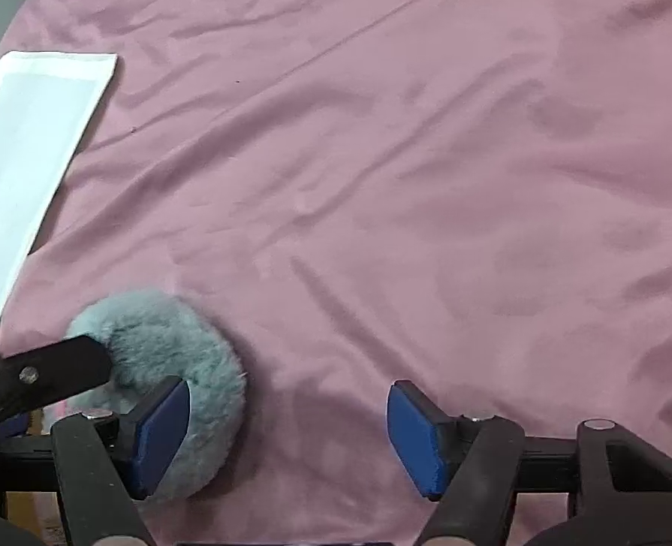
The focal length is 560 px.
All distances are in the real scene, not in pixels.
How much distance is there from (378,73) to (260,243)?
0.097m

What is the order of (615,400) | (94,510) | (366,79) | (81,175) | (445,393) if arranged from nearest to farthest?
(94,510), (615,400), (445,393), (366,79), (81,175)

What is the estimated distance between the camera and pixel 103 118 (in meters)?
0.366

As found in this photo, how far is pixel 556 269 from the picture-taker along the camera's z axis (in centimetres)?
19.0

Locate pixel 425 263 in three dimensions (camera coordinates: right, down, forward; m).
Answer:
(0.034, -0.003, 0.211)

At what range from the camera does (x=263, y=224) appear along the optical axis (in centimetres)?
25.8

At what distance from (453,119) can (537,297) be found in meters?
0.082

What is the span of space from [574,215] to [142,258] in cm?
22.0

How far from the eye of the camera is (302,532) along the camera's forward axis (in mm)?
201

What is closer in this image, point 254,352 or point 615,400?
point 615,400

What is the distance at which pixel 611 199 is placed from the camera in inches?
7.35

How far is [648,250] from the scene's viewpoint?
0.577 feet

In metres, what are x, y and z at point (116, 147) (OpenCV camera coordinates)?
(-0.144, -0.083, 0.344)

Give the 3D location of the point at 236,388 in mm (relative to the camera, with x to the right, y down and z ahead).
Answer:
(-39, 46, 216)

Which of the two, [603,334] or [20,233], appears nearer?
[603,334]

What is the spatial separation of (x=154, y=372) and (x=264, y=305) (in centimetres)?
5.9

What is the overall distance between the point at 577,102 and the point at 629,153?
1.17 inches

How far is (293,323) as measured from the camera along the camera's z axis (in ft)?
0.756

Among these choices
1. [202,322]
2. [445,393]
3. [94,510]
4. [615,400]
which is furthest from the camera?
[202,322]

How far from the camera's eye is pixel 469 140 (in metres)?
0.217

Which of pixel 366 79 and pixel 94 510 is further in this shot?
pixel 366 79

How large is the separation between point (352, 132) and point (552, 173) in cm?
9.2

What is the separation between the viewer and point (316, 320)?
226 millimetres
